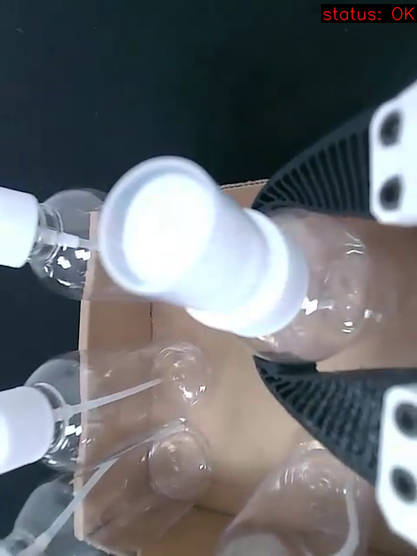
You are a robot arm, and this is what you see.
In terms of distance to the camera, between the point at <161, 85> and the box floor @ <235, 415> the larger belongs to the point at <161, 85>.
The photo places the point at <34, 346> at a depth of 26.0 cm.
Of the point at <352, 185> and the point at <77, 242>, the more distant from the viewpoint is the point at <77, 242>.
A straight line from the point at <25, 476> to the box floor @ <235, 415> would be 15.5 cm long.
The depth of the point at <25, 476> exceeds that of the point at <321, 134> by 6.8 cm.
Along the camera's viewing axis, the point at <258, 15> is 20.6 cm out.
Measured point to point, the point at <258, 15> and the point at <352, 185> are 16.6 cm apart.
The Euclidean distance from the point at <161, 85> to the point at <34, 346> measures 18.1 cm.
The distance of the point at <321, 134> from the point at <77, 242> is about 12.8 cm.
